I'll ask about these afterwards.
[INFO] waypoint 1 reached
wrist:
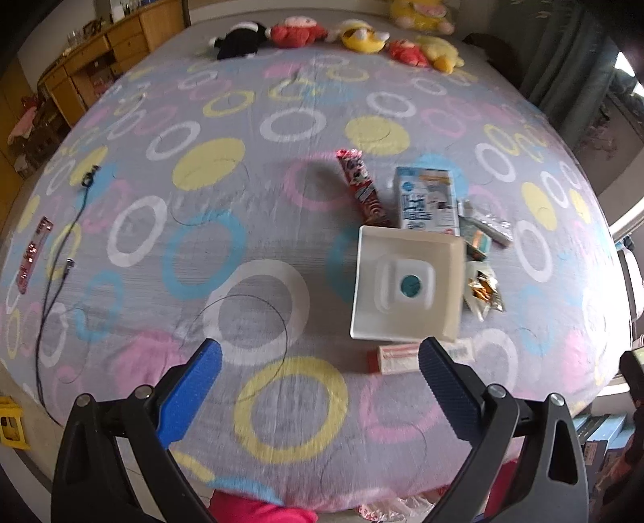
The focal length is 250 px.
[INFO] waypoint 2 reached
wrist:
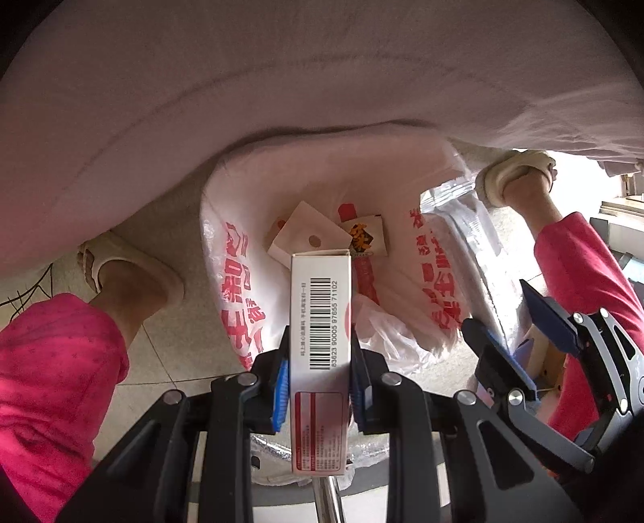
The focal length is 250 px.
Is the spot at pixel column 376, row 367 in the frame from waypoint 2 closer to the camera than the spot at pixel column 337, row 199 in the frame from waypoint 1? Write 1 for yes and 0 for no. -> 1
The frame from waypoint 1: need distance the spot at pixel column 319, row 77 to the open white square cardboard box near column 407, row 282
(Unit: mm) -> Approx. 495 millimeters.
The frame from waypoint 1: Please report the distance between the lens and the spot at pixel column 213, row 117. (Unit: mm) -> Approx. 355 millimeters.
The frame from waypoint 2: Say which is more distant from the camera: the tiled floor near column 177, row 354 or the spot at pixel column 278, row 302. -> The tiled floor near column 177, row 354.
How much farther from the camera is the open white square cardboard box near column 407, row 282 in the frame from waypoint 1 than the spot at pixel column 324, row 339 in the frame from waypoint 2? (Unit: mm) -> 115 millimeters.
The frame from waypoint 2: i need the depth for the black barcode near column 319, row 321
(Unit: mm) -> Approx. 91 millimeters.
